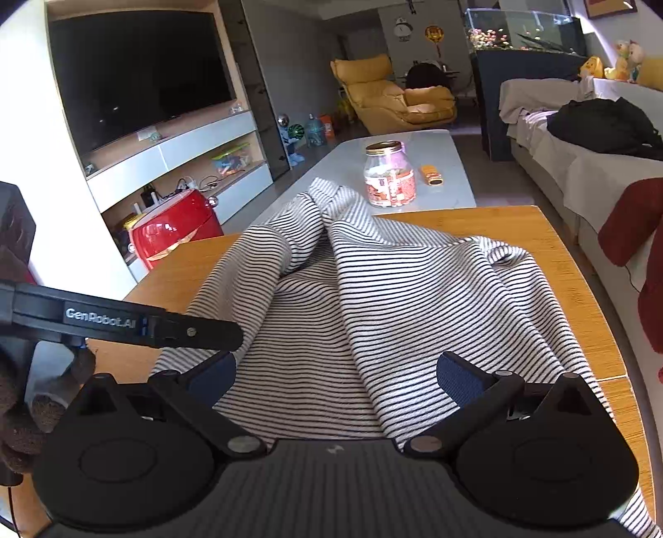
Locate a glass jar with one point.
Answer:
[389,176]

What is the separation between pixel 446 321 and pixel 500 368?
5.2 centimetres

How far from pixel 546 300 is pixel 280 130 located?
10.591ft

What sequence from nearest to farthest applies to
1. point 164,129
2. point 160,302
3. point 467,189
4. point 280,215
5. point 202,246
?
point 280,215, point 160,302, point 202,246, point 467,189, point 164,129

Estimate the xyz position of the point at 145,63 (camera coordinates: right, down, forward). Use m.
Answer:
(-1.284, -1.479, 1.395)

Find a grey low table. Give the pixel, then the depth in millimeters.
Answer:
[452, 165], 868 millimeters

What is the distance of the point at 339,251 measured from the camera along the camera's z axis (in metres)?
0.242

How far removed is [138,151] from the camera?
57.31 inches

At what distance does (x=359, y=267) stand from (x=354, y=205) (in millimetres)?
93

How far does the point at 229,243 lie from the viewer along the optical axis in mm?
452

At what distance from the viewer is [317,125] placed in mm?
3732

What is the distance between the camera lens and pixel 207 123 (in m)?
1.967

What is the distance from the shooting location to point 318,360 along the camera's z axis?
0.694ft

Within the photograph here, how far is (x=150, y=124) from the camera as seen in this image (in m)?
1.583

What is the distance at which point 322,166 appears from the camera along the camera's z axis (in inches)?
47.46

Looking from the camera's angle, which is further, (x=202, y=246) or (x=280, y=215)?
(x=202, y=246)

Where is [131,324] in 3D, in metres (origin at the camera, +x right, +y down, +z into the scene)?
(-0.089, 0.019, 0.113)

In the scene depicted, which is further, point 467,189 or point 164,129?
point 164,129

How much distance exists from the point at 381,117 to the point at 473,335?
223.1cm
